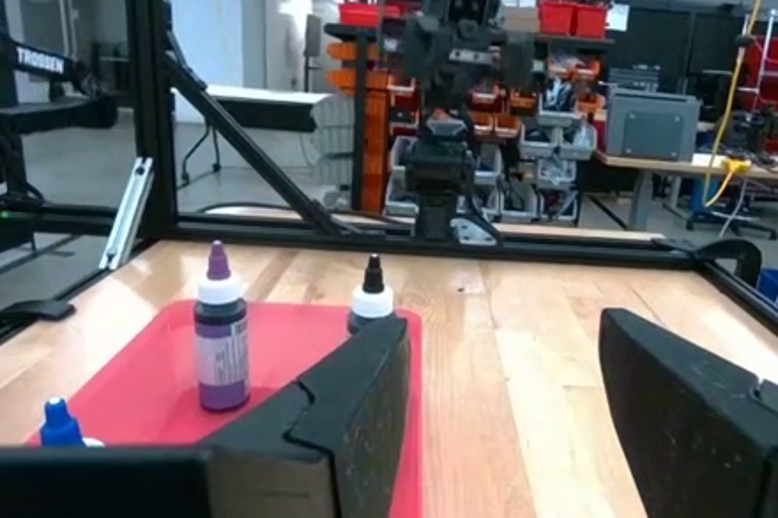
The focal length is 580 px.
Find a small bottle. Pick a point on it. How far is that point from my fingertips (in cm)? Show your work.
Where the fingertips would meet: pixel (503, 328), depth ≈ 10.9 cm
Small bottle: pixel (220, 308), depth ≈ 38.2 cm
Ahead = object depth - fingertip depth = 38.2 - 10.9 = 27.3 cm
Right of the fingertips ≈ -16.2 cm
Down from the fingertips ≈ 3.3 cm
Total distance = √(ahead² + right² + down²) = √(27.3² + (-16.2)² + 3.3²) = 31.9 cm
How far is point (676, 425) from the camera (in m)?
0.078
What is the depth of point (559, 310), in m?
0.632
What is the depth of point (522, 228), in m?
0.887
